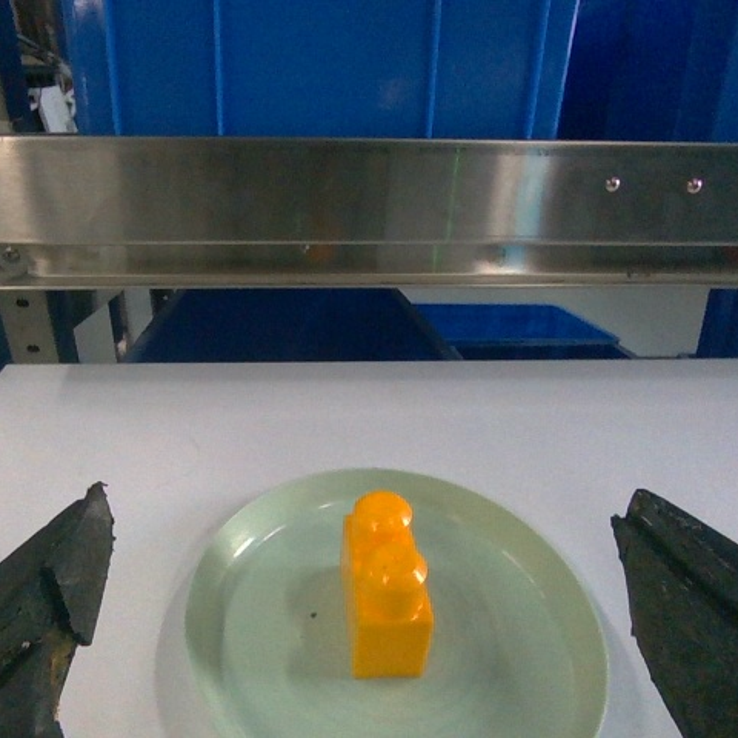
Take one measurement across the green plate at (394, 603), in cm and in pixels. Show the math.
Real size ≈ 18.1 cm
Opposite edges: (186, 603), (588, 603)
Apparent size = 588 - 186 = 402 px
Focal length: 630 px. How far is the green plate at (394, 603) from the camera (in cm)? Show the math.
Distance = focal length · real size / apparent size = 630 · 18.1 / 402 = 28.4 cm
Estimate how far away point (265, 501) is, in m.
0.336
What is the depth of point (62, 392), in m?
0.463
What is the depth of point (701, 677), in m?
0.083
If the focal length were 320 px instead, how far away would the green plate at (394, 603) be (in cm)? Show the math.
Distance = focal length · real size / apparent size = 320 · 18.1 / 402 = 14.4 cm
